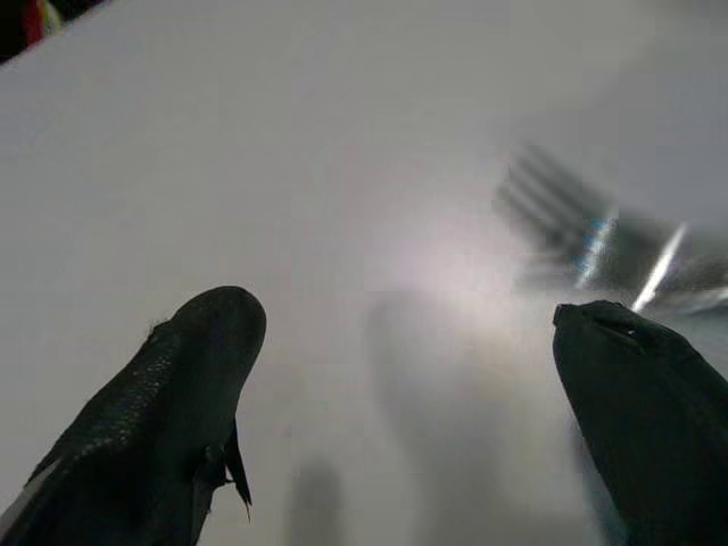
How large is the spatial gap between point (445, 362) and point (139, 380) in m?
0.099

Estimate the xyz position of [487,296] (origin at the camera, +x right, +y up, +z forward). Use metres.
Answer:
(0.038, -0.007, 0.150)

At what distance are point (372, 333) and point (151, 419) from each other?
10.0cm

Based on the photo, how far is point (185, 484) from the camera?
0.222 ft

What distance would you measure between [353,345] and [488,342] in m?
0.044

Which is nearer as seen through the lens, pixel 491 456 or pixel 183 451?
pixel 183 451

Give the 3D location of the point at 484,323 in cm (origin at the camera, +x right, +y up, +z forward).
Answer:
(3.6, -1.5, 14.7)

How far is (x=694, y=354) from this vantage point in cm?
7.2

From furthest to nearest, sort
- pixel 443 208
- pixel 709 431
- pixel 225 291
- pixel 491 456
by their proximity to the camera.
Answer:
pixel 443 208, pixel 491 456, pixel 225 291, pixel 709 431

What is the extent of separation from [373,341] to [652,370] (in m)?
0.094

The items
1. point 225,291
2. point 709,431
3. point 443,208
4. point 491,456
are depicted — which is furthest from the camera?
point 443,208

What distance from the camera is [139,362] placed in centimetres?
6.9

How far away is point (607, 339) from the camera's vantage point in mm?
82

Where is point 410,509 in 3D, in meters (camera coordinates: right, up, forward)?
(0.011, -0.065, 0.128)

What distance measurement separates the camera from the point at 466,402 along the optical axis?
137 millimetres

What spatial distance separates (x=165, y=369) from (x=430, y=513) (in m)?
0.090

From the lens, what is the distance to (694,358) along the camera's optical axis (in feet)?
0.231

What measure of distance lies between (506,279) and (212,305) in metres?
0.099

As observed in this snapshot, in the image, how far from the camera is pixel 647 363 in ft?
0.235

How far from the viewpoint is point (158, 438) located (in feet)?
0.201

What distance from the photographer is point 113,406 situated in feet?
0.200

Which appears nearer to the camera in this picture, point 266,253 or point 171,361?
point 171,361

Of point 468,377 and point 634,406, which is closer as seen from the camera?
point 634,406
